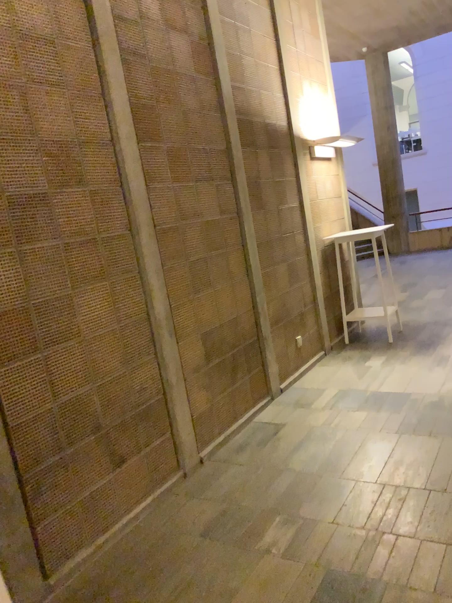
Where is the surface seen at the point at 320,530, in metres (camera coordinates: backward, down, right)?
(-2.38, 1.12, 0.45)

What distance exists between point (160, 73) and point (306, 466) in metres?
2.63

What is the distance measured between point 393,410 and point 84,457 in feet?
7.02

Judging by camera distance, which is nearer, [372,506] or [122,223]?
[372,506]

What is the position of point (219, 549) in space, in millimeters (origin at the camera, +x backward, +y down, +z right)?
(-2387, 1208, -28)

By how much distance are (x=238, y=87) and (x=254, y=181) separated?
2.50 ft

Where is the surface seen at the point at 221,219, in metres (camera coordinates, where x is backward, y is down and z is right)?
(-3.76, -0.57, -0.03)

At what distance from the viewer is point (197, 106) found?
360 centimetres

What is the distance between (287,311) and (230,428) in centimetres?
134

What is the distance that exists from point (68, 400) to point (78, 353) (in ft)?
0.78

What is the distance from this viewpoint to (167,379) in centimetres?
311

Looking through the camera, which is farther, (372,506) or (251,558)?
(372,506)

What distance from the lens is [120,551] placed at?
8.25 feet

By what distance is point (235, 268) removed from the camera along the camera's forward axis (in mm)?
3869

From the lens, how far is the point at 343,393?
4.02 metres

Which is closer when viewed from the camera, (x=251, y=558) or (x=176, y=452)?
(x=251, y=558)

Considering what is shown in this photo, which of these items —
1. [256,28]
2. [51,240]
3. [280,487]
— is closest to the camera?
[51,240]

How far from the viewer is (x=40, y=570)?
2256 millimetres

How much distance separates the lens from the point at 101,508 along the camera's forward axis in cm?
260

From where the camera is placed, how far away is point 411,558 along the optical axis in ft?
6.89

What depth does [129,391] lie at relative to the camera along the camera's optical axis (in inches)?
112

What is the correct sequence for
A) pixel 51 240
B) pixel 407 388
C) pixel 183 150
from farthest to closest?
pixel 407 388 > pixel 183 150 > pixel 51 240

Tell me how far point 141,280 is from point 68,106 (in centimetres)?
102
